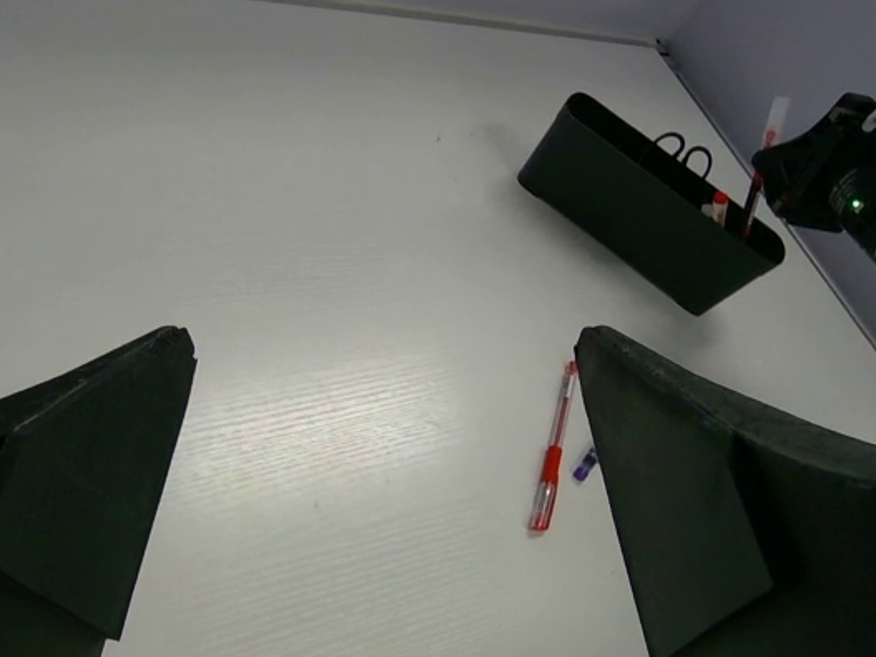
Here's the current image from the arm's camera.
The distance of the black tray @ column 594, row 167 from the red pen @ column 549, row 474 is about 28.3 cm.
A grasp on the black tray @ column 594, row 167 requires a jaw opening of about 10.2 cm.
From one end to the other, the black tray @ column 594, row 167 is roughly 22.8 cm.
